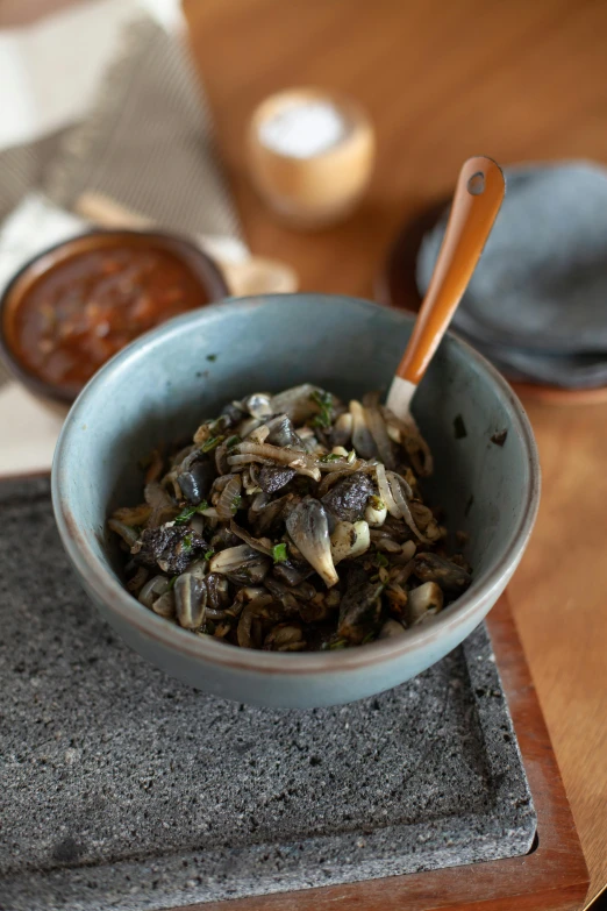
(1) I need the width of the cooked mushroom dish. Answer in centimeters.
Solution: approximately 11.7 centimeters
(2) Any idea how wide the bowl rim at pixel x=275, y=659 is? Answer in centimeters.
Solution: approximately 14.1 centimeters
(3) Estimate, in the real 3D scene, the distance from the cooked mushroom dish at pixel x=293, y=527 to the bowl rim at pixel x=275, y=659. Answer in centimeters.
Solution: approximately 5.8 centimeters
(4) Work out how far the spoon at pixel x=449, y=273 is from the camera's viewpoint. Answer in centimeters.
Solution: approximately 43.7 centimeters
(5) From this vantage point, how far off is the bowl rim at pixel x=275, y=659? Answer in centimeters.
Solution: approximately 35.9 centimeters
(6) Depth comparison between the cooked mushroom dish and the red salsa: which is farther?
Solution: the red salsa
